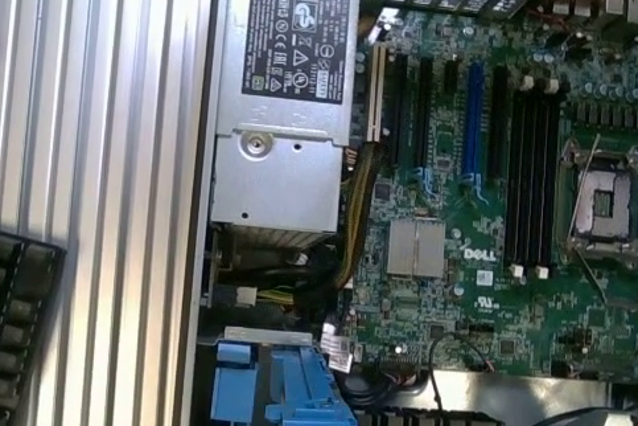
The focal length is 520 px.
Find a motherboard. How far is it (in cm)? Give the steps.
Pixel: (531, 232)
Opposite edges: (518, 373), (537, 14)
Apparent size = √((537 - 518)² + (373 - 14)²) = 360 px
Real size ≈ 28.8 cm
Depth = focal length · real size / apparent size = 520 · 28.8 / 360 = 41.6 cm
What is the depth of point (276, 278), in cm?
32.7
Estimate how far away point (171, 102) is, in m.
0.418
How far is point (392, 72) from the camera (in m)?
0.402
